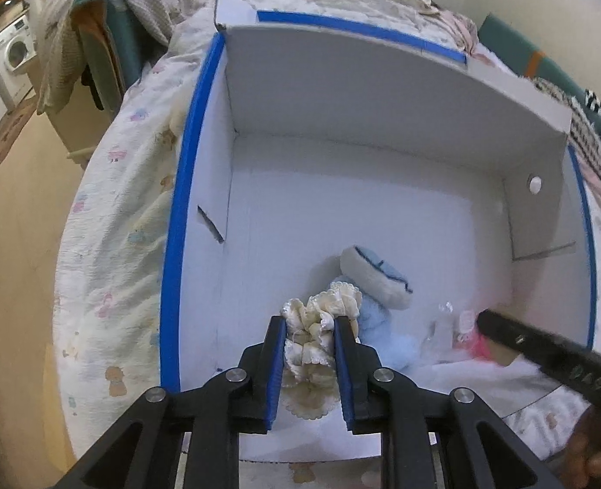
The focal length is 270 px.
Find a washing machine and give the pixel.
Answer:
(11,50)

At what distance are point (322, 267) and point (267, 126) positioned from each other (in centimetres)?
13.7

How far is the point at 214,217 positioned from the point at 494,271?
28.9cm

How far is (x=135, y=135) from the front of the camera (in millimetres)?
261

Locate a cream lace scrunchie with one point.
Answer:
(314,340)

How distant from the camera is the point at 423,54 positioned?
13.4 cm

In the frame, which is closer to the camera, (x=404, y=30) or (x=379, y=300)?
(x=379, y=300)

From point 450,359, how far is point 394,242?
0.131 metres

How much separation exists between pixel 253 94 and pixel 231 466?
220 mm

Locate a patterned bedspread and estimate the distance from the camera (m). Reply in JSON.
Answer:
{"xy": [117, 235], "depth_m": 0.220}

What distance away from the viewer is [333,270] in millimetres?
224

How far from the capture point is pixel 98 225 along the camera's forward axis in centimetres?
21.9

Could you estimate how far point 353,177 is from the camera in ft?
0.799

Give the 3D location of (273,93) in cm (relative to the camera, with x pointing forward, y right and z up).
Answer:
(18.5, -2.2, 11.7)

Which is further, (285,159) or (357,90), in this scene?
(285,159)

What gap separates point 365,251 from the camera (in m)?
0.193

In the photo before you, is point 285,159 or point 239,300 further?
point 285,159

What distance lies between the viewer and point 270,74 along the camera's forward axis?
0.538 ft

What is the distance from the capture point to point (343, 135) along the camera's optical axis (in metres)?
0.238

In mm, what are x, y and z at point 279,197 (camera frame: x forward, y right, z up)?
(232, -19, 41)
